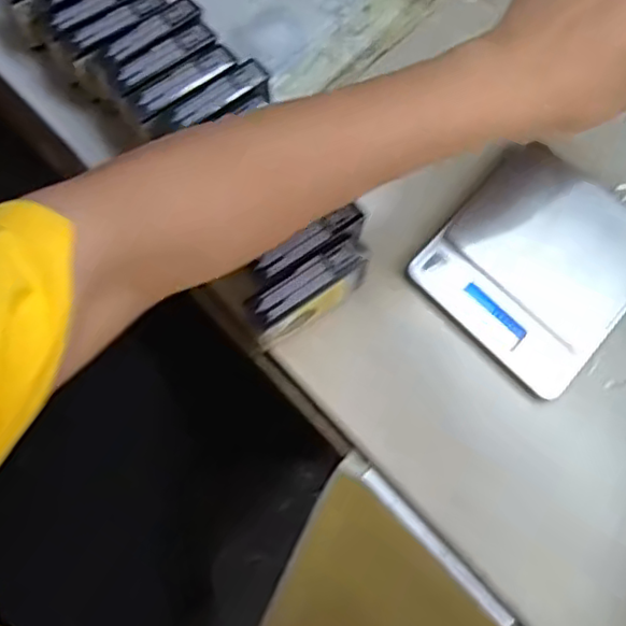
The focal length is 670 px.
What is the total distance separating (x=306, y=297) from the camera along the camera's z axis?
360mm

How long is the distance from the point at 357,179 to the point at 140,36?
188mm

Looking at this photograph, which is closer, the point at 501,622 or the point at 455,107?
the point at 455,107

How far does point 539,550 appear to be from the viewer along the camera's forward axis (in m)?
0.392

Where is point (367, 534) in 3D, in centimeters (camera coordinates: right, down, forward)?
(3.2, 12.7, 47.1)

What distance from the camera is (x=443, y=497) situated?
0.402 metres

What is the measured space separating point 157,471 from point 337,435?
1.046 feet

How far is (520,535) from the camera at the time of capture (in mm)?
395

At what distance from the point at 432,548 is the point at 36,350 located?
0.246 m

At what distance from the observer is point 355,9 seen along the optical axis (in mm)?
465

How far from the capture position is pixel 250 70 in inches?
15.28

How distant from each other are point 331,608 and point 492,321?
0.202 metres

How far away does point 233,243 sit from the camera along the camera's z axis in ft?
0.983

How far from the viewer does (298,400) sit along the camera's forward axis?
1.357 ft

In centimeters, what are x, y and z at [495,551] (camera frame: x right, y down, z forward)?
(9.3, 11.4, 39.5)

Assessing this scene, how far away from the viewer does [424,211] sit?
0.413 m

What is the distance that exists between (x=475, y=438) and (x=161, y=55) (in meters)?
0.286

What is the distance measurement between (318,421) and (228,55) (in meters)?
0.222

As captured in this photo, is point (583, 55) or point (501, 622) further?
point (501, 622)

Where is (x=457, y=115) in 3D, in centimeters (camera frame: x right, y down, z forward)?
(6.7, -9.2, 30.0)
